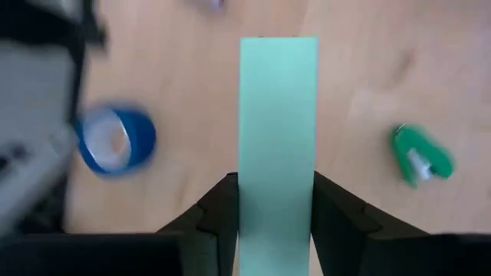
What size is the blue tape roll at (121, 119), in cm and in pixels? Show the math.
Actual span: about 6.6 cm
Edge pixels: (79, 148), (154, 129)
Span in pixels = sqrt((154 - 79)^2 + (148 - 129)^2) = 77 px
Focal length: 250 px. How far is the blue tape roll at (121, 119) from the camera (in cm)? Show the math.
Distance = focal length * actual span / span in pixels = 250 * 6.6 / 77 = 21.4 cm
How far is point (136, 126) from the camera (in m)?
0.205
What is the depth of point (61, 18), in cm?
24.0
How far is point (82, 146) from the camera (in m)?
0.211
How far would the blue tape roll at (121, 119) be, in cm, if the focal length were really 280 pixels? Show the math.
Distance = focal length * actual span / span in pixels = 280 * 6.6 / 77 = 24.0 cm
